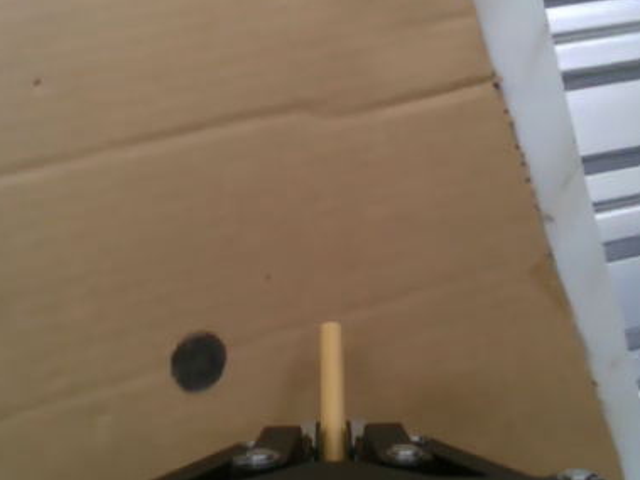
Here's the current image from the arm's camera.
Calculate the distance from point column 514, row 296 to point column 502, row 120. Report lengths in inches.
3.0
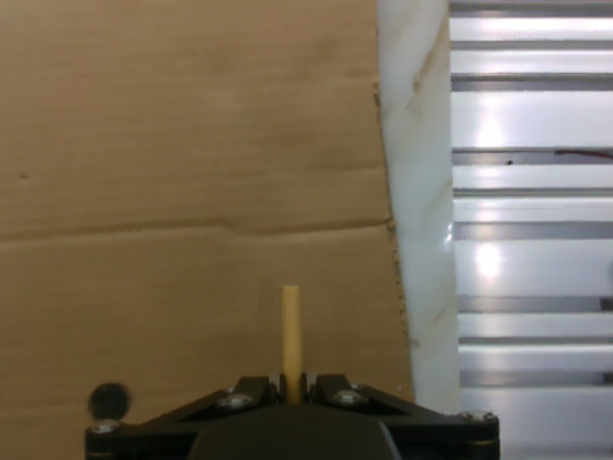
Calculate the distance from point column 524, row 385 to point column 507, row 432. Report lengths in inches.
1.0
